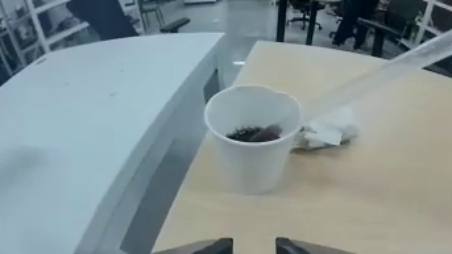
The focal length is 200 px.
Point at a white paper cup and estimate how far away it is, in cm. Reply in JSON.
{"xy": [253, 166], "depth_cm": 14.3}
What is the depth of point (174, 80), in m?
0.306
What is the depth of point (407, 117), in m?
0.252
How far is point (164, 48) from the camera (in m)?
0.427
